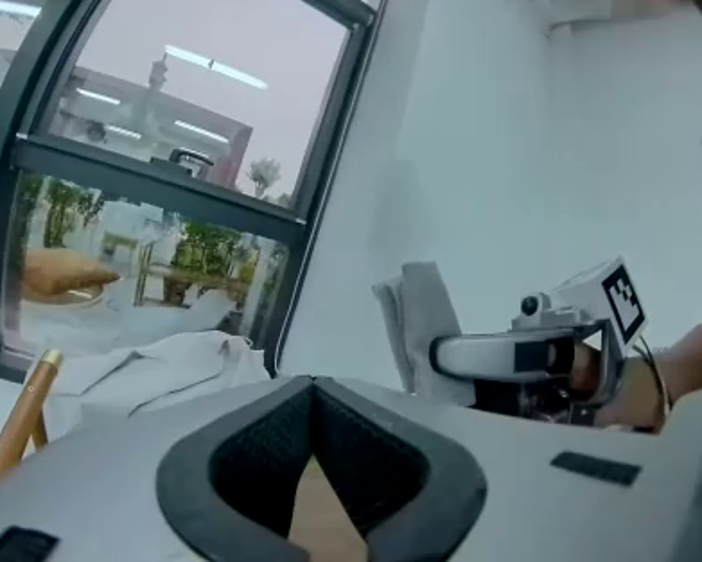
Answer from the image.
**Tell me the distance from the viewpoint to the spot at pixel x=327, y=124.**
The distance from the camera to the spot at pixel x=327, y=124 is 0.757 m.

**Compare the depth of the spot at pixel x=273, y=374 and the spot at pixel x=151, y=72; which is closer to the camera?**
Of the spot at pixel x=273, y=374 and the spot at pixel x=151, y=72, nearest the camera position is the spot at pixel x=151, y=72.

**Please tell me the depth of the spot at pixel x=347, y=392 as seen from the camera.**
The spot at pixel x=347, y=392 sits 0.097 m from the camera.

**Give me the depth of the spot at pixel x=245, y=428.**
From the lens, the spot at pixel x=245, y=428 is about 0.068 m away.

**Tell me the distance from the camera to the spot at pixel x=331, y=383.**
The z-distance from the camera to the spot at pixel x=331, y=383 is 0.103 m.

**From where this photo was taken, how far away is the spot at pixel x=288, y=13?**
The spot at pixel x=288, y=13 appears at a camera distance of 0.600 m.

**How far would I have to move to get from the spot at pixel x=327, y=124 to the spot at pixel x=245, y=428 in a straight line?**
As the crow flies, the spot at pixel x=327, y=124 to the spot at pixel x=245, y=428 is 0.868 m.

**what is distance between the spot at pixel x=347, y=392 and the spot at pixel x=273, y=374**
The straight-line distance between the spot at pixel x=347, y=392 and the spot at pixel x=273, y=374 is 0.821 m.

